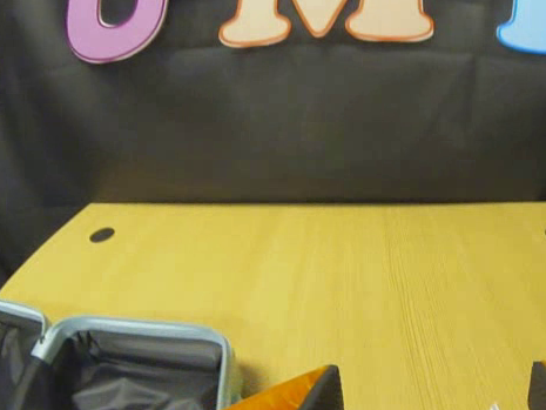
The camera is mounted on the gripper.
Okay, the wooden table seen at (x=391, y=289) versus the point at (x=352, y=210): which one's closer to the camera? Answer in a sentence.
Looking at the wooden table seen at (x=391, y=289) and the point at (x=352, y=210), the camera sits closer to the wooden table seen at (x=391, y=289).

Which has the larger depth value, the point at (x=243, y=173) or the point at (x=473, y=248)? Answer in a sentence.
Checking the point at (x=243, y=173) against the point at (x=473, y=248), the farther from the camera turns out to be the point at (x=243, y=173).

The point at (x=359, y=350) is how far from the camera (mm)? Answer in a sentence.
The point at (x=359, y=350) lies at roughly 375 mm from the camera.

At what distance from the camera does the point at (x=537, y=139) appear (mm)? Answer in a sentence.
In this image, the depth of the point at (x=537, y=139) is roughly 573 mm.

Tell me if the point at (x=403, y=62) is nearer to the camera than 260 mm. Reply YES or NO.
NO

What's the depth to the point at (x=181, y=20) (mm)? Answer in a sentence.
From the lens, the point at (x=181, y=20) is about 573 mm away.

